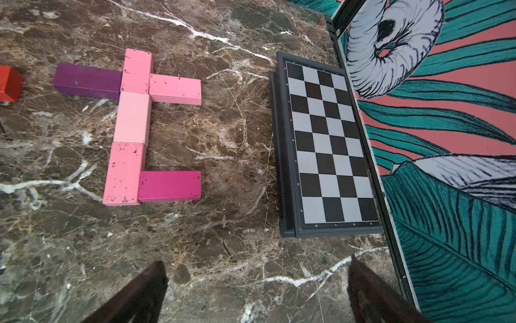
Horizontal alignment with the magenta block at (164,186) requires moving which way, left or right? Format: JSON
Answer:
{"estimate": "left"}
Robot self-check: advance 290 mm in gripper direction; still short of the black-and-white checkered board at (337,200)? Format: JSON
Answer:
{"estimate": false}
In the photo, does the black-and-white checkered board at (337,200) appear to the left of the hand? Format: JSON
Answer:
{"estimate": false}
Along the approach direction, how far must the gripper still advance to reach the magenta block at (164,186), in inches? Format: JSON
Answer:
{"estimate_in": 3.9}
